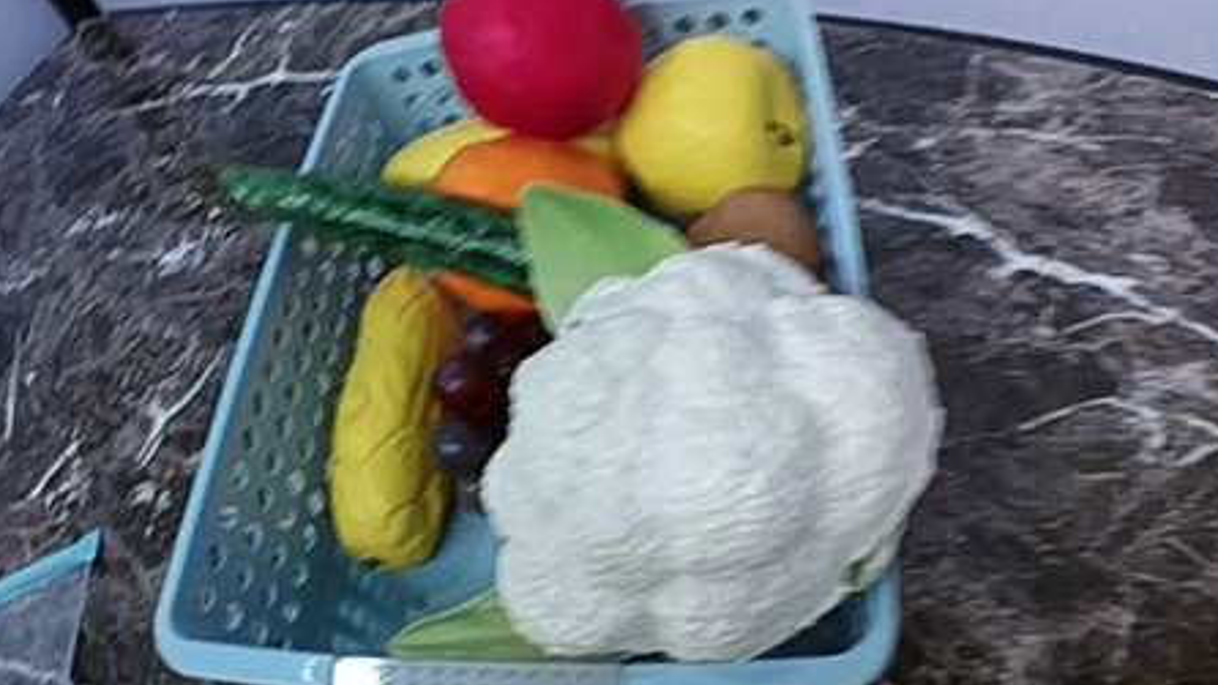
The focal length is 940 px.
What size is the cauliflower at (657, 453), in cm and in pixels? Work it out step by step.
Physical size ~ 10.3 cm
Opposite edges: (498, 453), (932, 453)
Apparent size = 932 - 498 = 434 px
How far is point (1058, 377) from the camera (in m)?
0.30
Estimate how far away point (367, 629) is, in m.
0.34
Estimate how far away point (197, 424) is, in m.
0.43
